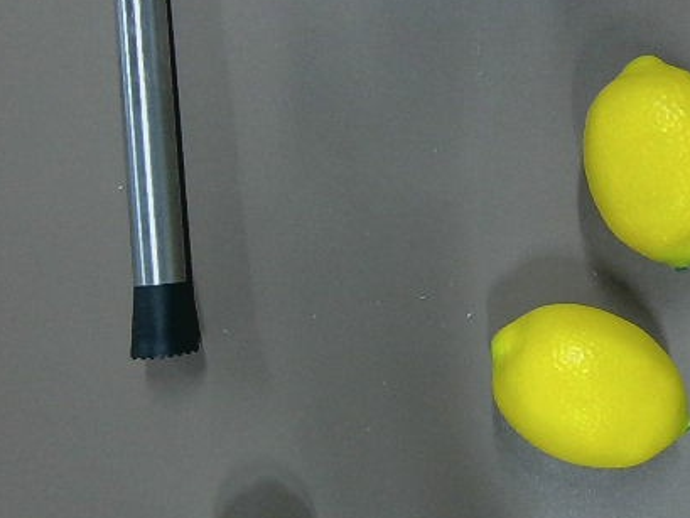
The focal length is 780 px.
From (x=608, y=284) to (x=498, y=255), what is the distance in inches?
2.14

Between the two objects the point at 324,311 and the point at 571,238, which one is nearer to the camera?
the point at 571,238

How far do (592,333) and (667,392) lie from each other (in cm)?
3.9

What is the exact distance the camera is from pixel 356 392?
1.292 ft

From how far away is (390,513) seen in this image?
392 millimetres

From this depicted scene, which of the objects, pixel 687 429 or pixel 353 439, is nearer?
pixel 687 429

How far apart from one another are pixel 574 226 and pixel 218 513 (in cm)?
22.9

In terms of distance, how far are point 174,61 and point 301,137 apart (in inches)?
3.08

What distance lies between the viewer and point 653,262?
363mm

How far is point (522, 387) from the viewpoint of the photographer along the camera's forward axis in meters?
0.326

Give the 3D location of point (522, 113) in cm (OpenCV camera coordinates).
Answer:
(8.7, -7.1, 37.3)

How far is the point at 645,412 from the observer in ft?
1.028

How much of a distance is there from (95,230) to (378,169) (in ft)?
0.496

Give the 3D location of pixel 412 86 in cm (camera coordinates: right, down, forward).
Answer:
(3.3, -8.6, 38.3)

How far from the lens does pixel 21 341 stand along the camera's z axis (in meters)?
0.429

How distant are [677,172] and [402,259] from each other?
14.0 cm

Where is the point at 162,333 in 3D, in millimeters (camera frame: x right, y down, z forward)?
(-86, 35, 386)

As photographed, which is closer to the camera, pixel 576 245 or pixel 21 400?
pixel 576 245

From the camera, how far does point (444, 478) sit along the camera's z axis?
387 millimetres

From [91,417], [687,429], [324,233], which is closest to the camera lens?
[687,429]

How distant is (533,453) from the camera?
377mm

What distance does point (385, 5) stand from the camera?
384 mm

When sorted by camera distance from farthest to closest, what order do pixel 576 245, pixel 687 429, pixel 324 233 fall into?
pixel 324 233 > pixel 576 245 > pixel 687 429
